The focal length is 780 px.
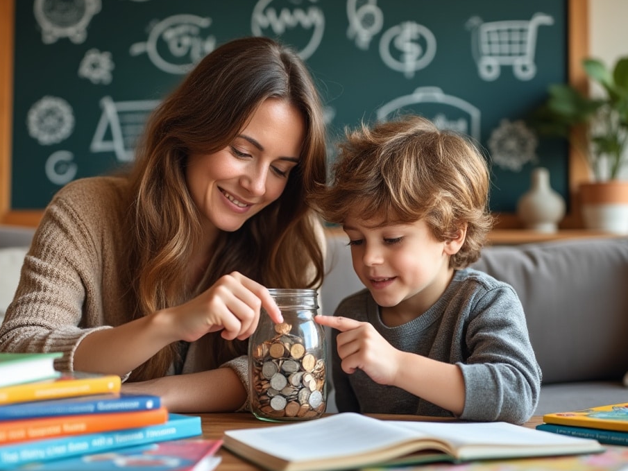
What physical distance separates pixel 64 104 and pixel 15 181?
1.29 ft

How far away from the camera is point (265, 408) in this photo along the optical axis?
113 cm

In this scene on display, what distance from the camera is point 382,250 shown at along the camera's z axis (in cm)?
136

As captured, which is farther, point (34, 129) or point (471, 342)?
point (34, 129)

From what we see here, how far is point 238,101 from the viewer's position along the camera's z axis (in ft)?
4.73

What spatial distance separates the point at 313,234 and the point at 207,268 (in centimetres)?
24

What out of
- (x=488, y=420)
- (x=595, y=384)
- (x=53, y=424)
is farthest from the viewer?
(x=595, y=384)

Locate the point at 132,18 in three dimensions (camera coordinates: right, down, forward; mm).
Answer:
(-788, -941, 3341)

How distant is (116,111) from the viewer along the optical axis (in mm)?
3317

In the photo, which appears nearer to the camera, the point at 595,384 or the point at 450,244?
the point at 450,244

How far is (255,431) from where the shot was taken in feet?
3.10

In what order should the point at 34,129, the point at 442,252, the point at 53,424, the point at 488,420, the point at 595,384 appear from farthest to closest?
the point at 34,129 > the point at 595,384 > the point at 442,252 > the point at 488,420 > the point at 53,424

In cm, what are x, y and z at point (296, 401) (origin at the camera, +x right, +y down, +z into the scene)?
(-2, 24, 111)

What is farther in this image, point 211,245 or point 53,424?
point 211,245

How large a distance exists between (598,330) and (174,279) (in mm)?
1338

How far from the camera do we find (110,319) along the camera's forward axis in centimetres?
150

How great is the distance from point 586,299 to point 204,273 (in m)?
1.20

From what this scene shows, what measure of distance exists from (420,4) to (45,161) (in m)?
1.75

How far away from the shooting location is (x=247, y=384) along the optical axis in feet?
4.16

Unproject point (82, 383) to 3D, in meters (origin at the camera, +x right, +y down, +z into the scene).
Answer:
(-0.26, 0.17, 0.85)

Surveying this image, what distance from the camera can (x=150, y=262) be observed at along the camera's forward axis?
1446 mm

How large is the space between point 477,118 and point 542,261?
1.20 metres

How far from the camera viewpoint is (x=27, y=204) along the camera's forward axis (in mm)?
3283
